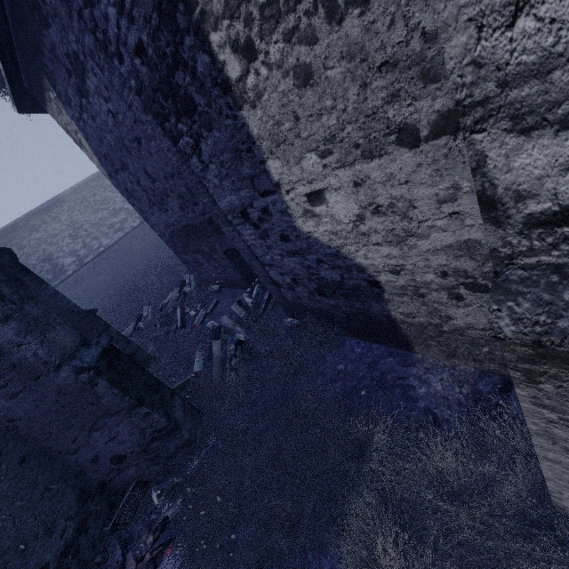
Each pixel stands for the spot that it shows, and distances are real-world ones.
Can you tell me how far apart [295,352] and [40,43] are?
7523 mm

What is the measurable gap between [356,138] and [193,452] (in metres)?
4.55

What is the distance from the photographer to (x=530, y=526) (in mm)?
1885

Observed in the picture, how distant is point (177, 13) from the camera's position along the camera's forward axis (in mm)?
2324

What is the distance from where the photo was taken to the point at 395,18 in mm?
1510

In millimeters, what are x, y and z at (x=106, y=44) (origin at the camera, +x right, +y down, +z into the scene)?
(-1989, -2683, 3174)

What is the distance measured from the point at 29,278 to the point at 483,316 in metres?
7.56

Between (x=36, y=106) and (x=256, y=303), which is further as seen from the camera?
(x=36, y=106)

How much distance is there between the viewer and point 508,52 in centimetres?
63

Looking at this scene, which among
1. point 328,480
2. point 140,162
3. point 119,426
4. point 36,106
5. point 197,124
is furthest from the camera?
point 36,106

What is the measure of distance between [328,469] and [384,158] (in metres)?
2.85

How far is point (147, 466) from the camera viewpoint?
4.06 m

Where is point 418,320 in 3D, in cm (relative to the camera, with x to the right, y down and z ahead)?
(150, 40, 318)

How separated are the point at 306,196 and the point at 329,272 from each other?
110 centimetres

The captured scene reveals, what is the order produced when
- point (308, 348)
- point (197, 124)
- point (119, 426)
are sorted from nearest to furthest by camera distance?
point (197, 124)
point (119, 426)
point (308, 348)

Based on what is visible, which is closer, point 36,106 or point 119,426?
point 119,426

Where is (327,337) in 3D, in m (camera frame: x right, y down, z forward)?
(0.72, 0.88, 4.75)

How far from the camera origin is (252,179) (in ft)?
10.6

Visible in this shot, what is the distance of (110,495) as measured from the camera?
397cm

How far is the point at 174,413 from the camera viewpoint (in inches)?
162

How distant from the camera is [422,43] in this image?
4.96 ft

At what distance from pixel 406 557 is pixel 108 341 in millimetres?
3869

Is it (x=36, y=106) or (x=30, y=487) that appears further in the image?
(x=36, y=106)
